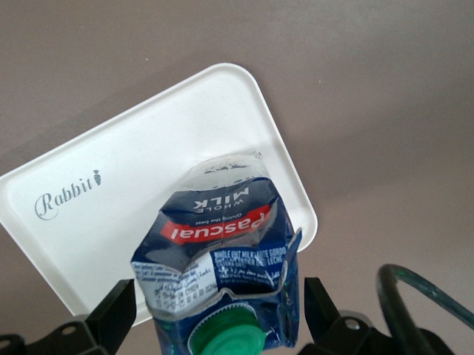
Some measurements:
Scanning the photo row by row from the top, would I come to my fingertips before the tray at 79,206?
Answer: no
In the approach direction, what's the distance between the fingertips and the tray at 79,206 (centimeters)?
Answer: 14.5
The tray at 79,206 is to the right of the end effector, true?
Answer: no
